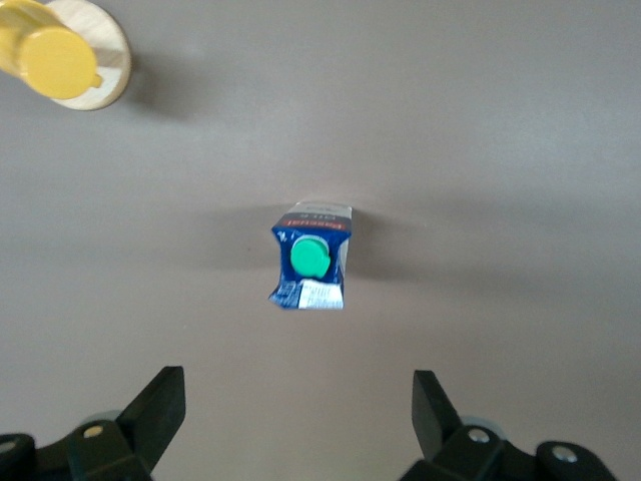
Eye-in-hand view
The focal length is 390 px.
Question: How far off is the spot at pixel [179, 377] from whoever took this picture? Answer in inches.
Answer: The camera is 5.8 inches from the spot at pixel [179, 377].

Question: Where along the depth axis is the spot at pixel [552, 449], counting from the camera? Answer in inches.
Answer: Depth: 3.9 inches.

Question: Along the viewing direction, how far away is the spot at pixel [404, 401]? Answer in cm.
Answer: The camera is 58.1 centimeters from the spot at pixel [404, 401].

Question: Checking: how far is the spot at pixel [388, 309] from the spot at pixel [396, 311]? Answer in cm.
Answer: That's roughly 1.2 centimeters.

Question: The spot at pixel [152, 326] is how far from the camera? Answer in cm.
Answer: It's 57.6 centimeters away.

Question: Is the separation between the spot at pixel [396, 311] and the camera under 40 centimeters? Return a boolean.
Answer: False

